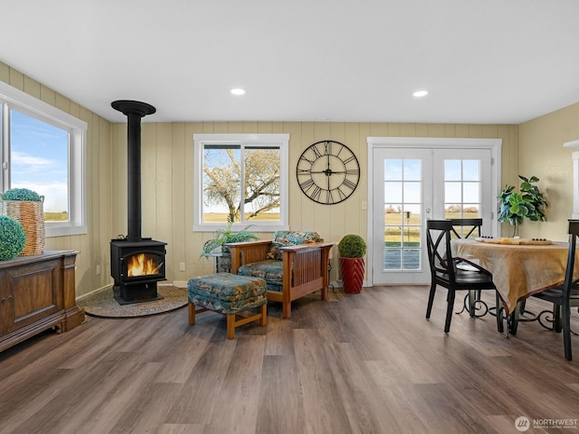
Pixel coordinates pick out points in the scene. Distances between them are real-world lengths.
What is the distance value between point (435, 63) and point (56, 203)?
4.23 meters

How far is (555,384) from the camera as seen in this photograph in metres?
1.93

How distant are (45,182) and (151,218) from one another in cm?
131

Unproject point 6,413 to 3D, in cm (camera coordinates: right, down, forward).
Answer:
(-146, 102, 165)

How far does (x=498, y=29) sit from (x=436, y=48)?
1.38ft

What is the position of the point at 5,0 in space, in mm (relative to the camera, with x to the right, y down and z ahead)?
(-1775, -1352, 1999)

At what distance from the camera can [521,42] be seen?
97.0 inches

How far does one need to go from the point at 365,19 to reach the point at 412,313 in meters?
2.73

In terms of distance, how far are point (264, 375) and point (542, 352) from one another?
2.07m

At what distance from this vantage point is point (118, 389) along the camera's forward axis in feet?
6.15

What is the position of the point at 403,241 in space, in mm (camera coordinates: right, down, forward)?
(1634, 357, 4587)

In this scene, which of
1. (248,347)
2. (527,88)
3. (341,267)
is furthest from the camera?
(341,267)

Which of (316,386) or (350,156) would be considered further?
(350,156)

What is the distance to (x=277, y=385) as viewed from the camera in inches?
75.7

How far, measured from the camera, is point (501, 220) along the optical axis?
14.4 feet

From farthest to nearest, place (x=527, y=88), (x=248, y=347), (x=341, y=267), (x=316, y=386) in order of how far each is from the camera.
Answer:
(x=341, y=267) > (x=527, y=88) > (x=248, y=347) > (x=316, y=386)

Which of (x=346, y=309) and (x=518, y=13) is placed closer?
(x=518, y=13)

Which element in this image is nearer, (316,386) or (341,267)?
(316,386)

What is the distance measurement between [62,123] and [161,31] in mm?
2142

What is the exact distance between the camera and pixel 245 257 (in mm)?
3587

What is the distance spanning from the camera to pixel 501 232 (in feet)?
15.2

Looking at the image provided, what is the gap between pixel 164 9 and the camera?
2087 mm

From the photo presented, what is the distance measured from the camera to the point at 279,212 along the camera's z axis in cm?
458
